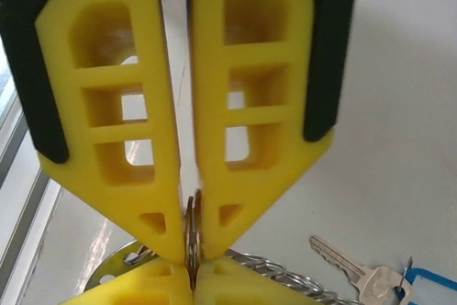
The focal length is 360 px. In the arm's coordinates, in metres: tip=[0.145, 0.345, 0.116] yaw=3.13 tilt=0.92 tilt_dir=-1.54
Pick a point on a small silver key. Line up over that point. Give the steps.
Small silver key: at (376, 284)
Where the gripper would land: (193, 271)
Offset right in the picture: about 0.089 m
Offset up in the picture: about 0.004 m
Picture right, in the arm's axes = (cos(yaw), sin(yaw)) = (cos(3.13), sin(3.13)) = (-1.000, 0.012)
Picture up, in the arm's axes = (-sin(yaw), cos(yaw)) = (-0.012, -1.000)
Move = offset right * picture right + offset up * picture up = 0.089 * (-1.000, 0.012) + 0.004 * (-0.012, -1.000) = (-0.089, -0.003) m
Target = tip + move = (0.145, 0.345) + (-0.089, -0.003) = (0.056, 0.342) m
Distance to move = sqrt((-0.089)^2 + (-0.003)^2) = 0.089 m
Lined up before the move (within 0.02 m)? 0.089 >= 0.02, so no
